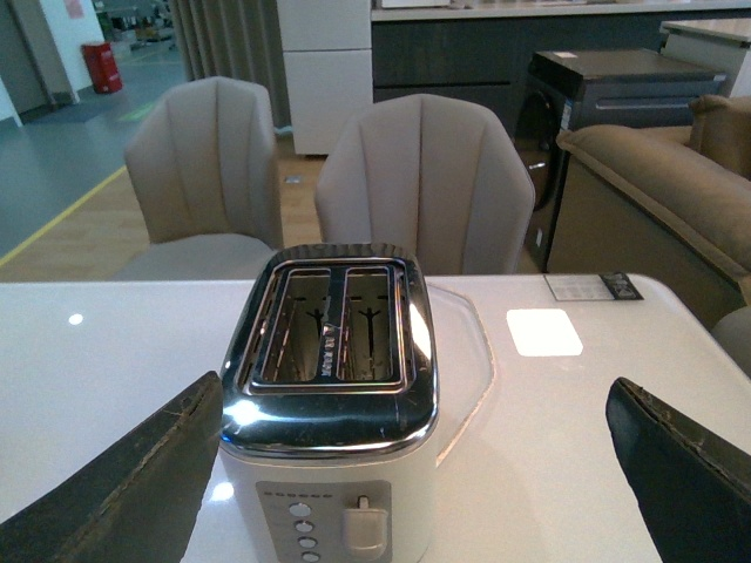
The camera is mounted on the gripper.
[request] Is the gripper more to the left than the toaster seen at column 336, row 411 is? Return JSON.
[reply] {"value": false}
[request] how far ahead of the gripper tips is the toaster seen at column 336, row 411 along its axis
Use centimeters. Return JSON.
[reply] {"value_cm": 13.6}
